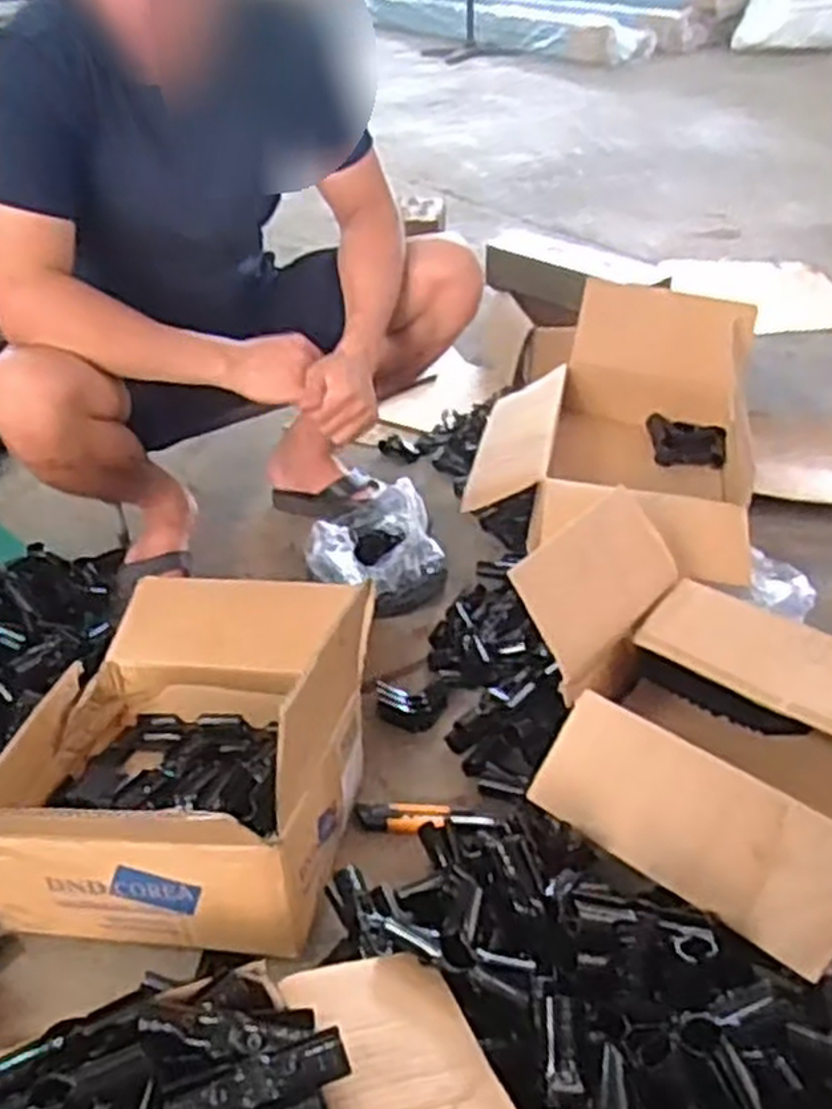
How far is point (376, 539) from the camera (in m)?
1.319
